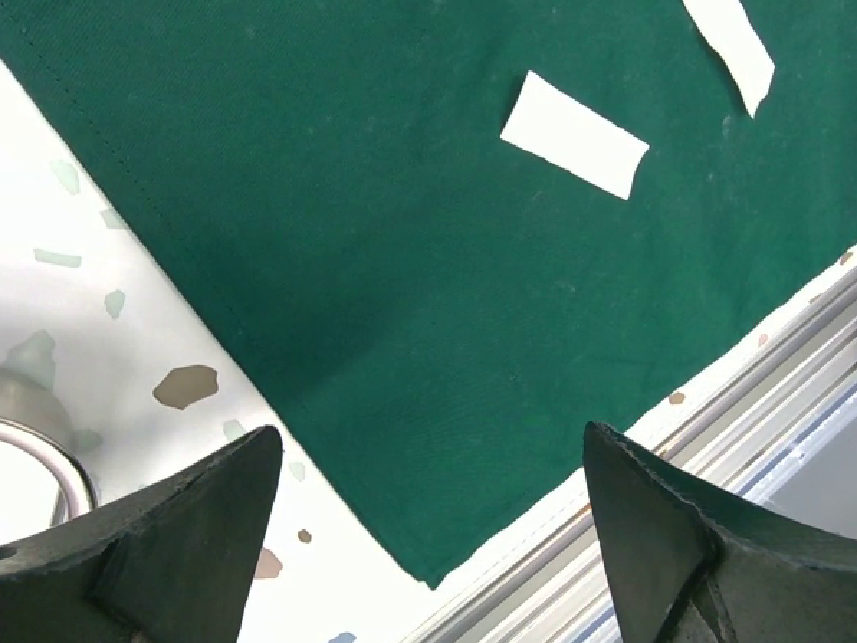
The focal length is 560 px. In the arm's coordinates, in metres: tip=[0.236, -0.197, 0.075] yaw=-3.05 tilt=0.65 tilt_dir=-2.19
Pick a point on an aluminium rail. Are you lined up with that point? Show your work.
Aluminium rail: at (800, 363)
Going straight down, the gripper lands at: (359, 350)
Offset right in the image: about 0.291 m
Offset up in the image: about -0.063 m
Image right, in the arm's axes = (cos(yaw), sin(yaw)) = (cos(-3.05), sin(-3.05)) = (-0.996, -0.091)
Image up, in the arm's axes = (-sin(yaw), cos(yaw)) = (0.091, -0.996)
Move = offset right * image right + offset up * image up = 0.291 * (-0.996, -0.091) + (-0.063) * (0.091, -0.996) = (-0.296, 0.036) m
New position = tip + move = (0.236, -0.197) + (-0.296, 0.036) = (-0.060, -0.161) m
Length of the move = sqrt((-0.296)^2 + 0.036^2) = 0.298 m
Lined up (within 0.02 m)? 0.298 >= 0.02, so no
